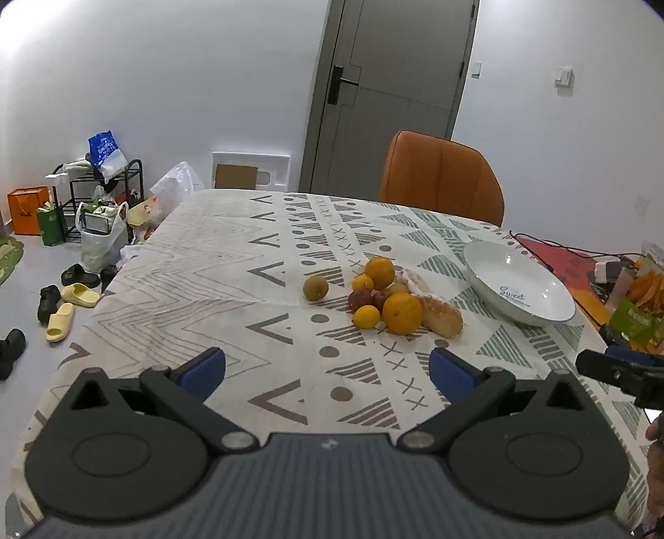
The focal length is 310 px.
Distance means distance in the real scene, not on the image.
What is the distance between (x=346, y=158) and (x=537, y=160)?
1084mm

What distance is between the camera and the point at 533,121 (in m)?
1.027

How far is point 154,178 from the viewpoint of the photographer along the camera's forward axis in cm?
162.3

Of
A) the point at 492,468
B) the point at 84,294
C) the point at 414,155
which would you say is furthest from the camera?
the point at 84,294

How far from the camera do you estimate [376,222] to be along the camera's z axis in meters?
0.542

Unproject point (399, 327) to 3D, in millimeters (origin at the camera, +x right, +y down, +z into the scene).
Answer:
(70, 51, 302)

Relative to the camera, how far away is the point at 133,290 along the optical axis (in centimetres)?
28.8

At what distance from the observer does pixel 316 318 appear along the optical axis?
0.315 m

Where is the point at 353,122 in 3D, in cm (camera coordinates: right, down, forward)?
(14.2, -89.3, 163.2)

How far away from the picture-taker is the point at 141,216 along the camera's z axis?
146.6cm

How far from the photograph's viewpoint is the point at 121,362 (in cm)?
21.2

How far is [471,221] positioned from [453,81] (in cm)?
143.2

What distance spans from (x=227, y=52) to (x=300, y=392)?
5.857 ft

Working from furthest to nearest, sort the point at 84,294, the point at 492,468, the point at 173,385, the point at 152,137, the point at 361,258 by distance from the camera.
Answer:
the point at 152,137, the point at 84,294, the point at 361,258, the point at 173,385, the point at 492,468

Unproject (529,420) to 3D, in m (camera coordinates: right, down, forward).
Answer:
(0.049, 0.035, 0.058)

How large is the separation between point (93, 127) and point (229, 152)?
3.177ft

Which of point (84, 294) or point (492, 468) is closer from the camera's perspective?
point (492, 468)

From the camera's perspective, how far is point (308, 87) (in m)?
1.490

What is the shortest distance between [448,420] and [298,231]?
16.52 inches

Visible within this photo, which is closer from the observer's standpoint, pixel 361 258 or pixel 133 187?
pixel 361 258

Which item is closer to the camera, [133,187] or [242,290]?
[242,290]

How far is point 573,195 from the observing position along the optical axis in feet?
2.834

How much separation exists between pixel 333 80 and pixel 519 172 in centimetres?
109.9
